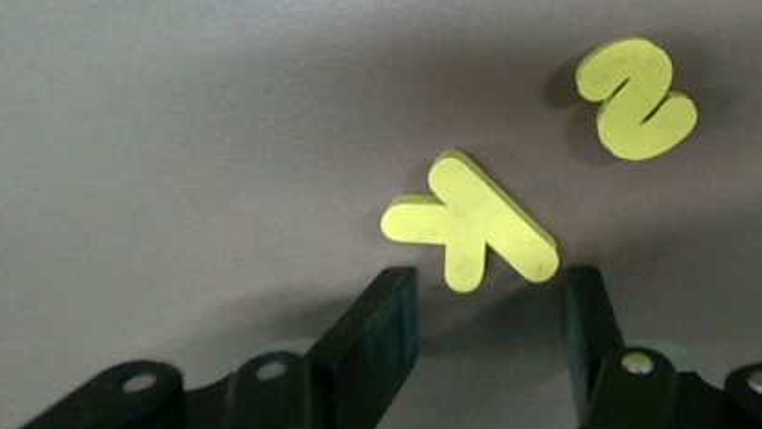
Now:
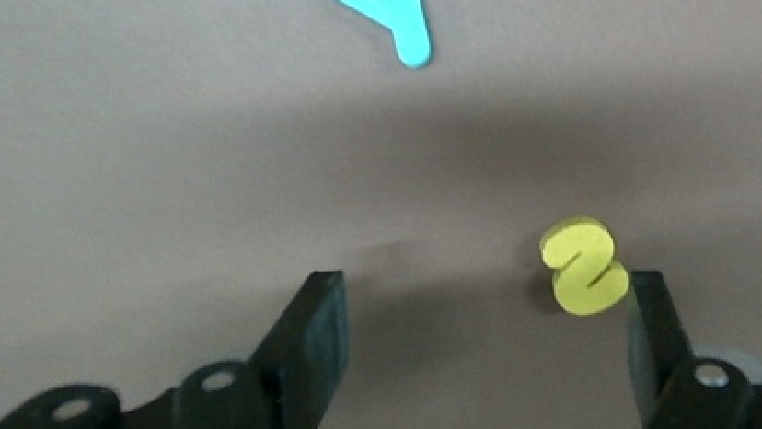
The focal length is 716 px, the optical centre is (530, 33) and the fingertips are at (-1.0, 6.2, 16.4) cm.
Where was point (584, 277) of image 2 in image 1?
[636, 110]
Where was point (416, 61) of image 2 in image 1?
out of view
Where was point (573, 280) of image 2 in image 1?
[621, 115]
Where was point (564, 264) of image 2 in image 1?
[608, 95]
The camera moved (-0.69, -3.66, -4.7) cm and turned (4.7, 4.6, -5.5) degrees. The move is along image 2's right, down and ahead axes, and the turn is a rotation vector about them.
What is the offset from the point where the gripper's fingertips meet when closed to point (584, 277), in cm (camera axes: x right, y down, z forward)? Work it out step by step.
In image 1: (636, 110)
Lens distortion: small
Without the rotation = (636, 110) rotated by (-4.7, -4.6, 5.5) degrees = (568, 176)
Parallax in y = 176 - 277 = -101 px
Pixels from centre = 176 - 33 = 143 px
Depth = (focal length * move down - pixels from centre * move ahead) / parallax = (716 * (-3.66) - 143 * (-4.7)) / (-101) = (-2620.56 - (-672.1)) / (-101) = -1948.46 / (-101) = 19.3 cm
Right of the camera = (x - centre x) * depth / focal length = (584 - 530) * 19.3 / 716 = 1.5 cm
Down from the camera = (y - centre y) * depth / focal length = (277 - 33) * 19.3 / 716 = 6.6 cm
Offset = (right, down, depth) - fingertips = (1.5, 6.6, 19.3) - (-1.0, 6.2, 16.4) = (2.5, 0.4, 2.9) cm
Would closing now pinch that exact spot? no
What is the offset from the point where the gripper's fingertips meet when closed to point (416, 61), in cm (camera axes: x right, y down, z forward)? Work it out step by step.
In image 1: out of view, so can't triangulate
Depth by eye ≈ 18.4 cm
Right of the camera = (x - centre x) * depth / focal length = (416 - 530) * 18.4 / 716 = -2.9 cm
Down from the camera = (y - centre y) * depth / focal length = (61 - 33) * 18.4 / 716 = 0.7 cm
Offset = (right, down, depth) - fingertips = (-2.9, 0.7, 18.4) - (-1.0, 6.2, 16.4) = (-1.9, -5.5, 2.0) cm
Would closing now pinch that exact spot? no
